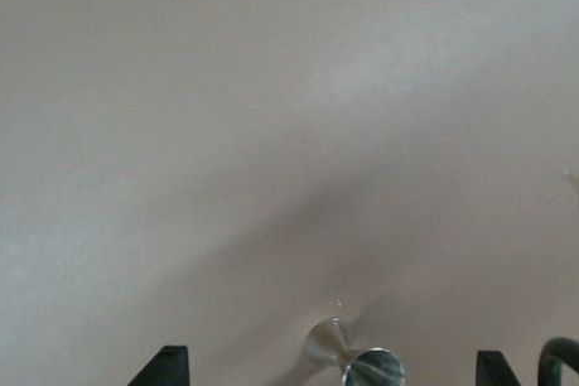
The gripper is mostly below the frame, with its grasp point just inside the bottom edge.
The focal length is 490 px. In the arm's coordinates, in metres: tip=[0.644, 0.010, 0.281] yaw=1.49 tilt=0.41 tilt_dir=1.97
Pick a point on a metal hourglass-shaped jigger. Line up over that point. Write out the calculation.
Metal hourglass-shaped jigger: pixel (372, 372)
Going straight down, the gripper lands at: (234, 292)
Offset right in the image ≈ 0.091 m
Offset up in the image ≈ -0.055 m
Image right, in the arm's axes = (cos(yaw), sin(yaw)) = (cos(1.49), sin(1.49)) = (0.081, 0.997)
Image up, in the arm's axes = (-sin(yaw), cos(yaw)) = (-0.997, 0.081)
Move = offset right · image right + offset up · image up = 0.091 · (0.081, 0.997) + (-0.055) · (-0.997, 0.081) = (0.062, 0.086) m
Target = tip + move = (0.644, 0.010) + (0.062, 0.086) = (0.706, 0.096) m
Length of the move = √(0.062² + 0.086²) = 0.106 m
Lined up before moving (within 0.02 m)? 0.106 ≥ 0.02, so no
